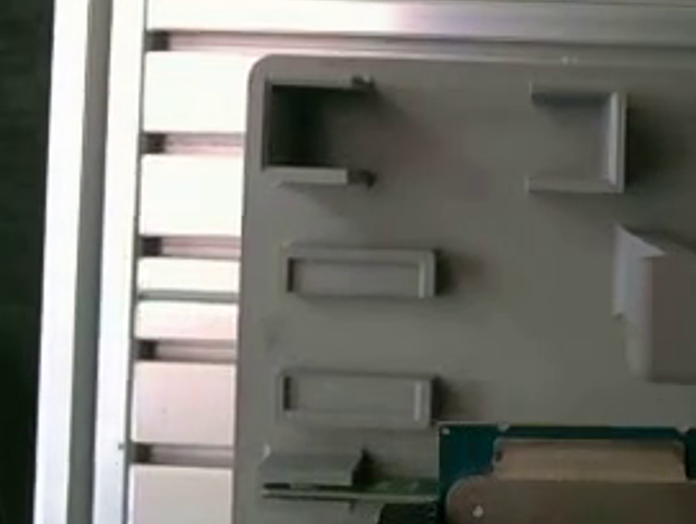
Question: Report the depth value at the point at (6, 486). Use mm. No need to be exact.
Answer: 1352 millimeters

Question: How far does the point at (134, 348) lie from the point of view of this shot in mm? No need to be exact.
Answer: 420 millimeters

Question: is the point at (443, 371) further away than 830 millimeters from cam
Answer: Nope

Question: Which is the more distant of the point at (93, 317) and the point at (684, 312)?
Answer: The point at (93, 317)

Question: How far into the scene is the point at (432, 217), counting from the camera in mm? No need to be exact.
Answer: 385 millimeters

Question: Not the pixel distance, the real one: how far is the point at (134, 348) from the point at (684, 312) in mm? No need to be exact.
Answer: 245 millimeters

